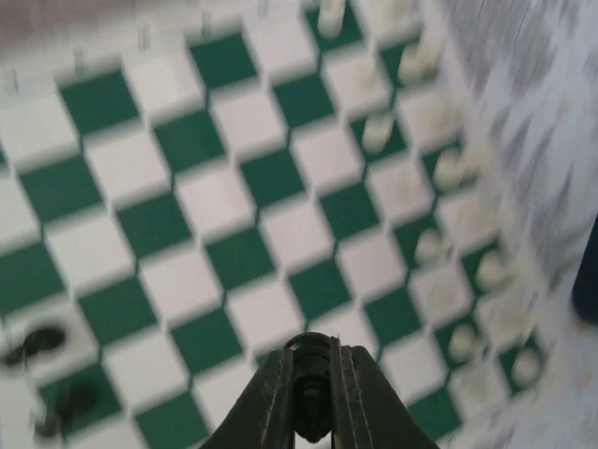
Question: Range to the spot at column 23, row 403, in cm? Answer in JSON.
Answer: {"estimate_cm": 21.9}

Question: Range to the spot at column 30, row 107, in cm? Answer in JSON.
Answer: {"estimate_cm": 22.2}

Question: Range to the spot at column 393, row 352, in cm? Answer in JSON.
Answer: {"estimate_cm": 25.8}

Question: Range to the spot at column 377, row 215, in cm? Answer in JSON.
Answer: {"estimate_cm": 25.7}

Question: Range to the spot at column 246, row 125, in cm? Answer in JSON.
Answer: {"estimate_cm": 24.2}

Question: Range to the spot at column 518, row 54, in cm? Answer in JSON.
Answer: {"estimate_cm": 27.8}

